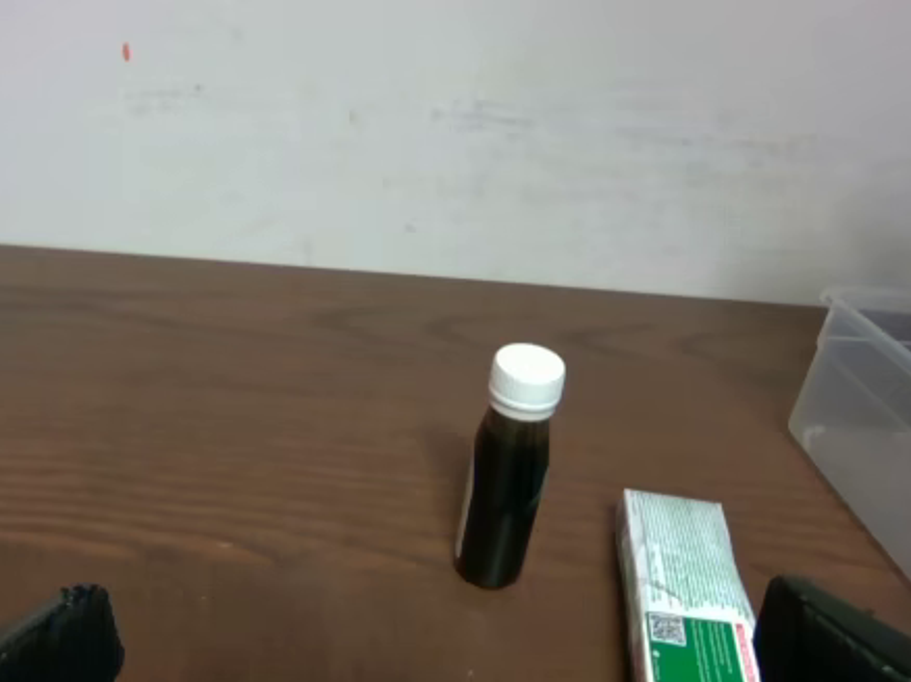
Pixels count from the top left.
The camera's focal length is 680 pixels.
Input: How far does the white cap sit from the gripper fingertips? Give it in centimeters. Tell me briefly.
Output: 18.6 cm in a straight line.
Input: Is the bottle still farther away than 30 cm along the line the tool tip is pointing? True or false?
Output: false
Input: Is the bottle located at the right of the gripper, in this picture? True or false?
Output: true
